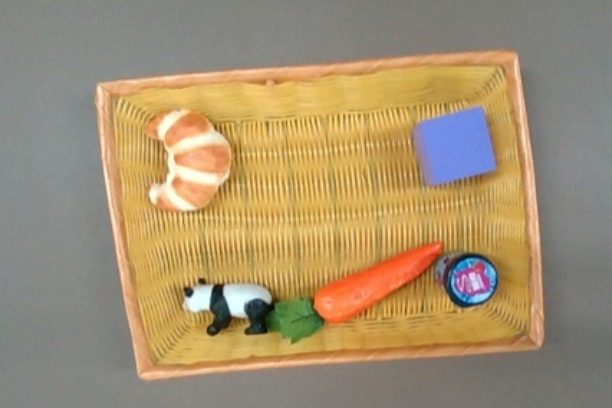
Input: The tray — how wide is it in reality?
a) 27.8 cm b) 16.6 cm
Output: a)
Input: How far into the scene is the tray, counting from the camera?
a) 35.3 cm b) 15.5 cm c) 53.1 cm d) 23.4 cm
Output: c)
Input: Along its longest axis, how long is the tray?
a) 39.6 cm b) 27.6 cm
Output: a)
